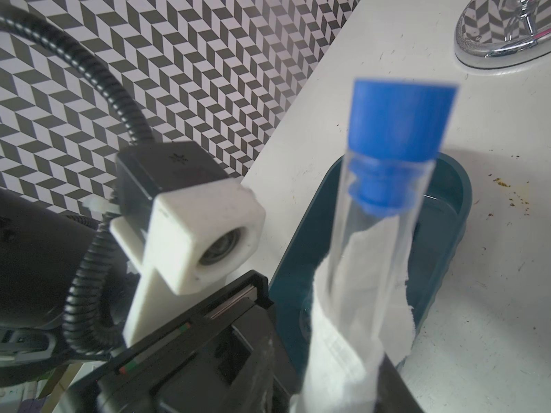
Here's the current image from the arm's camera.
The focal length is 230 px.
Of the surface at 47,159 and the surface at 521,211, the one in front from the camera's view is the surface at 521,211.
Looking through the camera, the surface at 49,127 is about 0.454 metres away.
In the real scene, the surface at 521,211 and the surface at 194,107 are separated by 0.562 metres, point to point.
The direct distance between the surface at 267,53 and the surface at 268,57 works out to 0.008 metres.
The surface at 326,53 has a depth from the camera of 0.565 metres.
From the viewpoint of this photo, the surface at 267,53 is 0.549 metres away.
The direct distance between the surface at 49,127 and the surface at 47,159 works out to 0.054 metres.
